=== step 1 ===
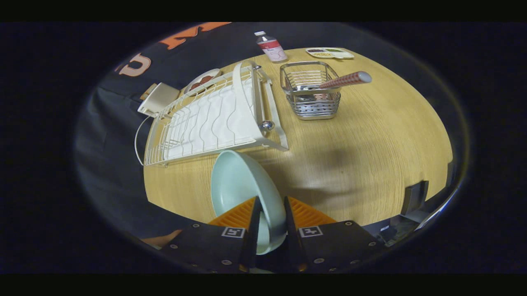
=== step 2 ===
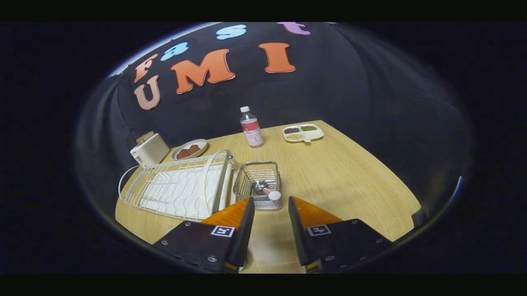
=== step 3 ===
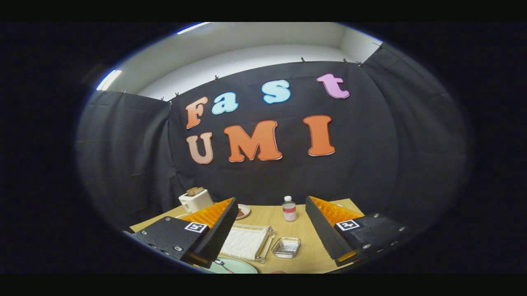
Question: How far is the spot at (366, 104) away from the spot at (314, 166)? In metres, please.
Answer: Approx. 0.57 m

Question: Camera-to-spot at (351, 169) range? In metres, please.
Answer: Approx. 0.68 m

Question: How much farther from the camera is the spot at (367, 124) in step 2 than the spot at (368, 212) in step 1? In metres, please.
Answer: 0.55 m

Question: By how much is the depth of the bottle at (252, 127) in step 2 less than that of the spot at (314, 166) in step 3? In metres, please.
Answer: 0.27 m

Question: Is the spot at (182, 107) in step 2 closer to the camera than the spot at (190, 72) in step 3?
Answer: Yes

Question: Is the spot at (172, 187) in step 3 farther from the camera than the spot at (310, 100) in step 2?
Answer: Yes

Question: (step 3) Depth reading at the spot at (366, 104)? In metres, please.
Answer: Approx. 0.61 m

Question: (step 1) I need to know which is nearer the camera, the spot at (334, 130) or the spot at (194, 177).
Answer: The spot at (334, 130)

